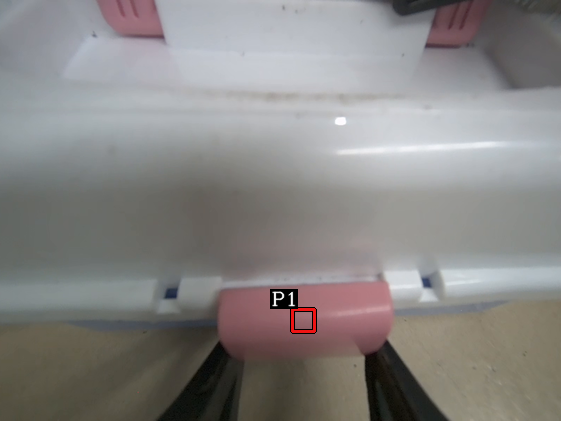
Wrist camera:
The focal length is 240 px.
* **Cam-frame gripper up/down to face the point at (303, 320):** up
